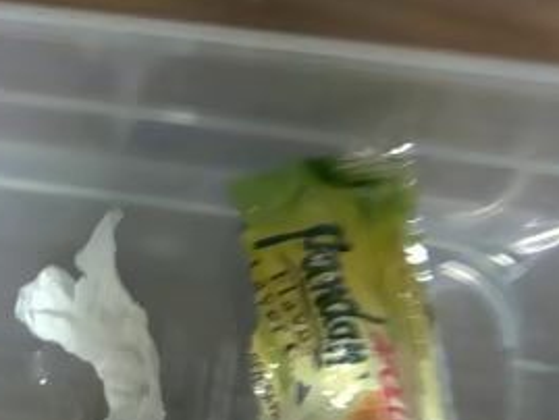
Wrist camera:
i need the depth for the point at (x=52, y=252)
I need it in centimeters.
Close to 21.5 cm.
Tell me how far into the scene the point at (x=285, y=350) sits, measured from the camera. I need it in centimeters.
Roughly 18.6 cm from the viewpoint.
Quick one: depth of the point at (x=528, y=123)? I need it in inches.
9.8 in from the camera.
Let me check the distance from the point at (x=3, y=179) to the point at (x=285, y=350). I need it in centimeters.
I'd say 11.2 cm.
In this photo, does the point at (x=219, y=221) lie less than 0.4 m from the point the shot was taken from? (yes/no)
yes
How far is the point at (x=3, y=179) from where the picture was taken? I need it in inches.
Maybe 8.6 in.
